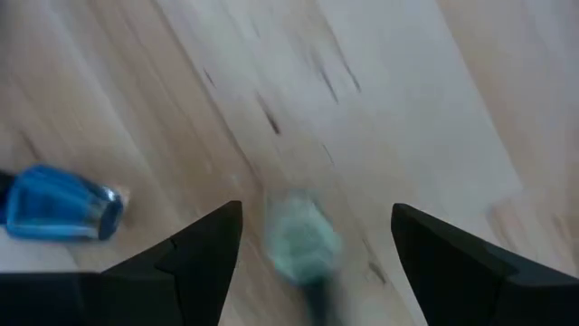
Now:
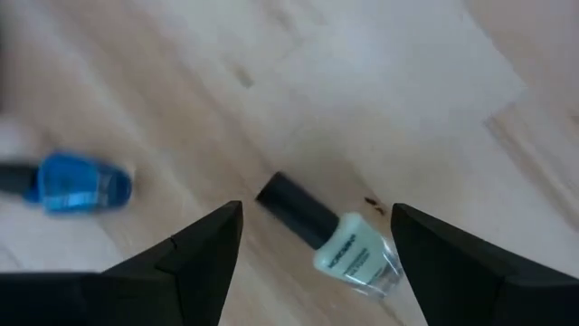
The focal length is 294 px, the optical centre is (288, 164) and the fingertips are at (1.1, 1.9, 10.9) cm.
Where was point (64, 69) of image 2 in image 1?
[68, 71]
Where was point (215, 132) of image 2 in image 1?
[230, 172]
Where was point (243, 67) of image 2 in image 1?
[273, 115]
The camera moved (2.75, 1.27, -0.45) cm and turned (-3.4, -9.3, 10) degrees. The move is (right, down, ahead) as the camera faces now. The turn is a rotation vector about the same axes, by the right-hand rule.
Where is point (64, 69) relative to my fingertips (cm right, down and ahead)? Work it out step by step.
Same point in image 1: (68, 71)
Lens distortion: small
With the camera's turn undone = (68, 71) rotated by (3.4, 9.3, -10) degrees = (119, 95)
Disparity in x = 119 - 64 = 55 px
Pixels from centre = 119 - 288 = -169 px
Depth = (focal length · move right - pixels from centre · move ahead) / disparity = (294 · 2.75 - (-169) · (-0.45)) / 55 = (808.5 - 76.05) / 55 = 732.45 / 55 = 13.3 cm
Right of the camera ≈ -10.3 cm
Down from the camera ≈ -4.4 cm
From the fingertips = (right, down, depth) - fingertips = (-10.3, -4.4, 13.3) - (1.1, 1.9, 10.9) = (-11.4, -6.3, 2.4) cm
If I closed now, would that point be between the fingertips? no
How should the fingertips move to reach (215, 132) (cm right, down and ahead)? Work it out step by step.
Same point in image 1: (230, 172)
Lens distortion: small
With the camera's turn undone = (230, 172) rotated by (3.4, 9.3, -10) degrees = (279, 160)
Disparity in x = 279 - 215 = 64 px
Pixels from centre = 279 - 288 = -9 px
Depth = (focal length · move right - pixels from centre · move ahead) / disparity = (294 · 2.75 - (-9) · (-0.45)) / 64 = (808.5 - 4.05) / 64 = 804.45 / 64 = 12.6 cm
Right of the camera = (x - centre x) · depth / focal length = (215 - 288) · 12.6 / 294 = -3.1 cm
Down from the camera = (y - centre y) · depth / focal length = (132 - 164) · 12.6 / 294 = -1.4 cm
From the fingertips = (right, down, depth) - fingertips = (-3.1, -1.4, 12.6) - (1.1, 1.9, 10.9) = (-4.2, -3.3, 1.7) cm
If I closed now, would that point be between the fingertips? no
